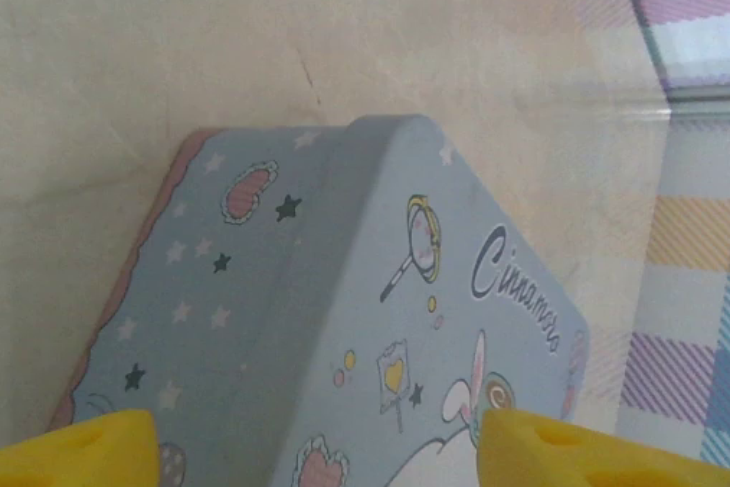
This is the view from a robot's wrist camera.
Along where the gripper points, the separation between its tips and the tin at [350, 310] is 2.3 cm.
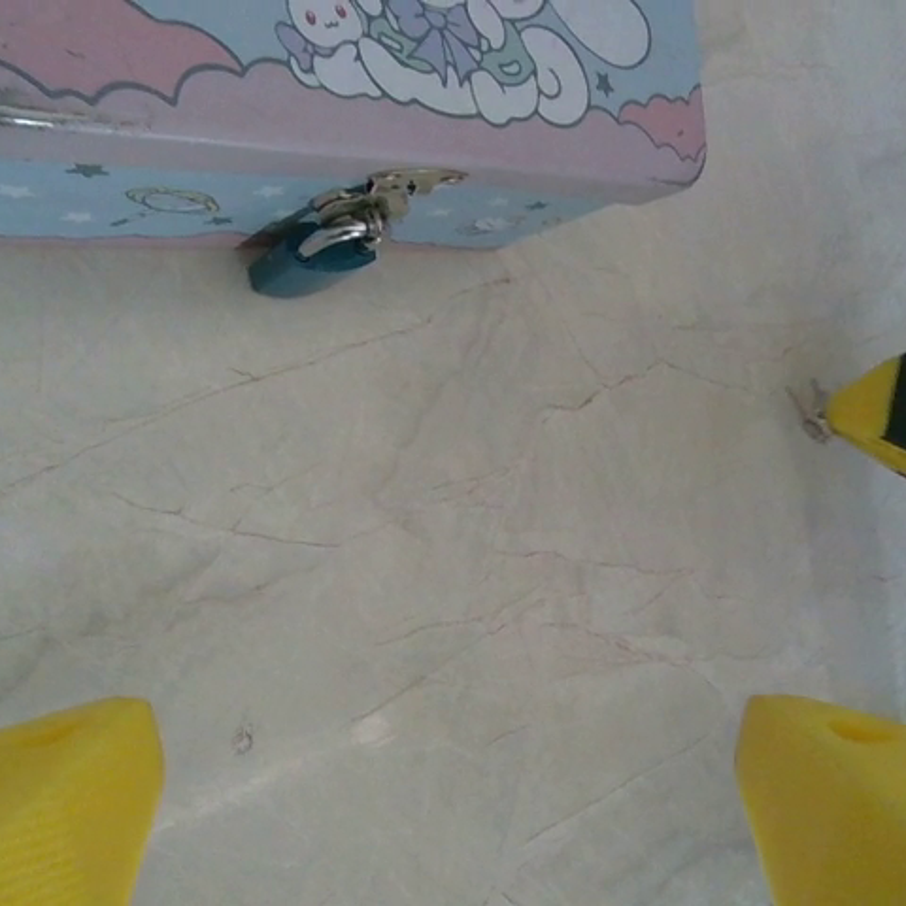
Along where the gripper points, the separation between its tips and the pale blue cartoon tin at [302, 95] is 6.8 cm.
